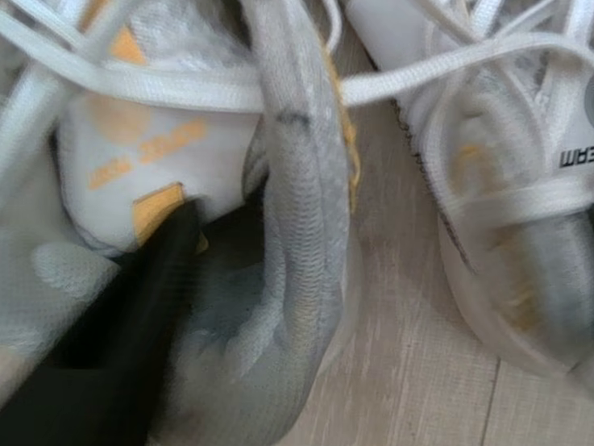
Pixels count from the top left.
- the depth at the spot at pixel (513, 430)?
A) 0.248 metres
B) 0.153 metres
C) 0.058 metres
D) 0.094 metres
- A)
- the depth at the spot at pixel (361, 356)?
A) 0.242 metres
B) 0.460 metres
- A)
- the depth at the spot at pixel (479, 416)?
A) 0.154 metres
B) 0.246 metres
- B)
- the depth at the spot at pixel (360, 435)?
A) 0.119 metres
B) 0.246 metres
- B)
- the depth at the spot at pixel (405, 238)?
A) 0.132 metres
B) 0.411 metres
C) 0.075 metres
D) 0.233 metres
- D)
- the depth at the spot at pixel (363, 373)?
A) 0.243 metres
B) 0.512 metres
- A)
